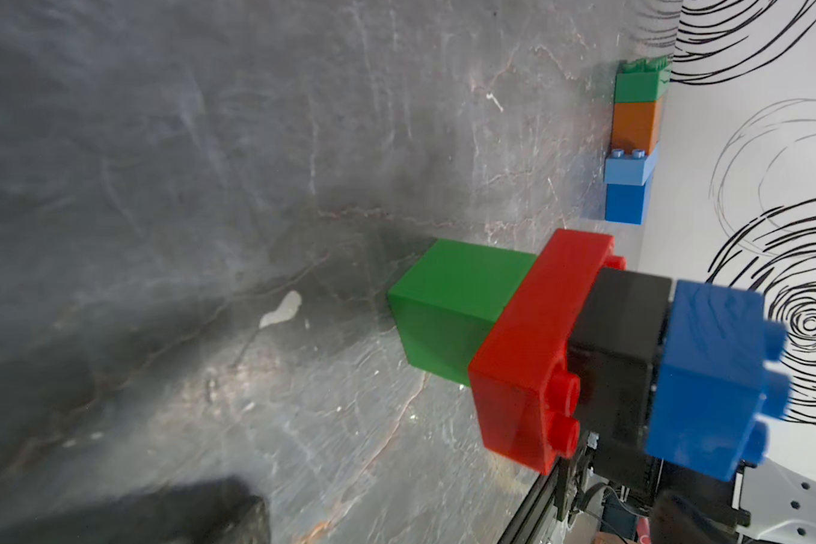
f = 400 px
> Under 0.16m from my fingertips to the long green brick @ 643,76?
Nope.
